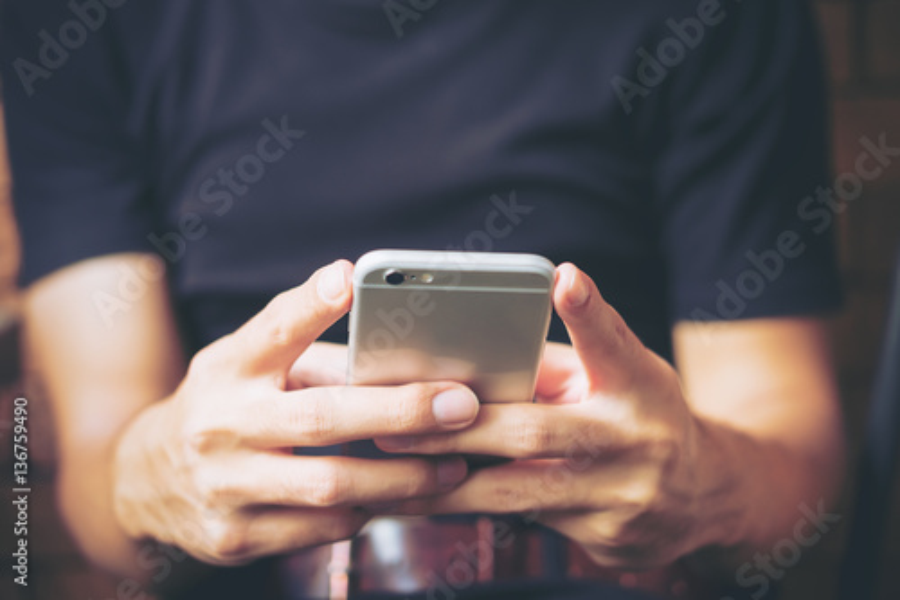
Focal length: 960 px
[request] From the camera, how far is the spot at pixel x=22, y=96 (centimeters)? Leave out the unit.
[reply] 48.8
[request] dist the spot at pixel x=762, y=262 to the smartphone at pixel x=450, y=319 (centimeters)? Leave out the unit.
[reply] 21.4
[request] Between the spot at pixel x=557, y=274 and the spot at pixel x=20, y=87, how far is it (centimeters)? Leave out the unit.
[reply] 31.8
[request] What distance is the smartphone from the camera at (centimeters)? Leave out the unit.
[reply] 32.8
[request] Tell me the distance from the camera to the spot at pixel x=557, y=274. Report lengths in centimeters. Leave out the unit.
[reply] 31.8
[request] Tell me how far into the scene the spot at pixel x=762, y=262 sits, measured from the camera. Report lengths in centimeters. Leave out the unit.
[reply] 47.4
